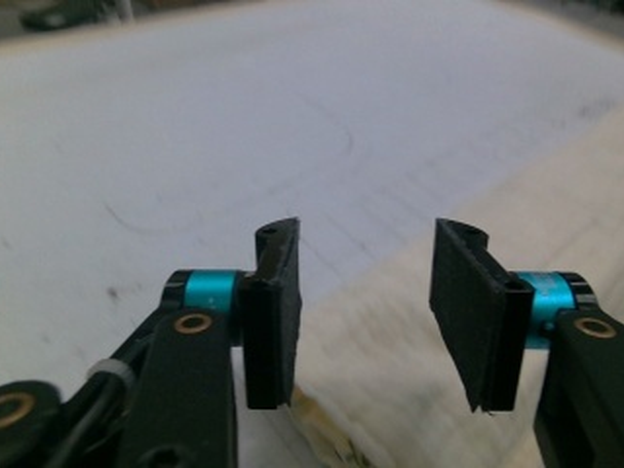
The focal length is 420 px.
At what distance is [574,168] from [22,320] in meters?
0.259

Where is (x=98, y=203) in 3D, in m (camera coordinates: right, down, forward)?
(-0.102, -0.015, 0.206)

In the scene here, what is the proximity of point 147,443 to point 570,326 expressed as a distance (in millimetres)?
62

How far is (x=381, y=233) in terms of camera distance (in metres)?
0.204

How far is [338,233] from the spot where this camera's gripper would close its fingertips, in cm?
9.0

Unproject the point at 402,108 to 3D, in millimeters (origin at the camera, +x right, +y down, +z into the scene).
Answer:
(63, -87, 290)

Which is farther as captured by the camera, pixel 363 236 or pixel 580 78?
pixel 580 78

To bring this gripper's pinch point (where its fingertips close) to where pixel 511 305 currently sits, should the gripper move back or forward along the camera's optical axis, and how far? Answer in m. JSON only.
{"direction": "back", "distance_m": 0.045}

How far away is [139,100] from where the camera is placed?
0.275m

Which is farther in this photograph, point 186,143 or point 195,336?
point 186,143

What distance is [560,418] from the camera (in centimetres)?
6.4

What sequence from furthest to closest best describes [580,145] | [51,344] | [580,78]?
[580,78], [580,145], [51,344]

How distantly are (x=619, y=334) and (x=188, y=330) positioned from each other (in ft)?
0.218

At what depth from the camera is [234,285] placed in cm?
8.0

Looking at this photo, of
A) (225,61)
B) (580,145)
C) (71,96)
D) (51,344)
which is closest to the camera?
(51,344)

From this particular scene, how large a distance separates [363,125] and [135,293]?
0.562ft

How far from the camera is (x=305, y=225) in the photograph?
204 millimetres

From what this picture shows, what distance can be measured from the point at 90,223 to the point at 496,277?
0.183 metres

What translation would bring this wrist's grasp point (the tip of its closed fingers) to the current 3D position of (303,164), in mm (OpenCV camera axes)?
(-18, -46, 125)

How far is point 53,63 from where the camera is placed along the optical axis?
30.4cm

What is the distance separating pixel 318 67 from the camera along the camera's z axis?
12.85 inches

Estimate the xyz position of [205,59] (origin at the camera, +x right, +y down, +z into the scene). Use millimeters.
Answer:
(-80, -133, 323)

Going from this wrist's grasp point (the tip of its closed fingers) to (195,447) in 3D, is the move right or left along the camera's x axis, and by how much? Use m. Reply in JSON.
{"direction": "left", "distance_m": 0.026}

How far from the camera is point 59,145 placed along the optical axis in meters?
0.237

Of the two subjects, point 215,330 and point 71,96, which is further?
point 71,96

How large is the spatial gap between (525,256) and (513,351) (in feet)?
0.365

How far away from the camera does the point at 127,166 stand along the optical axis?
0.227m
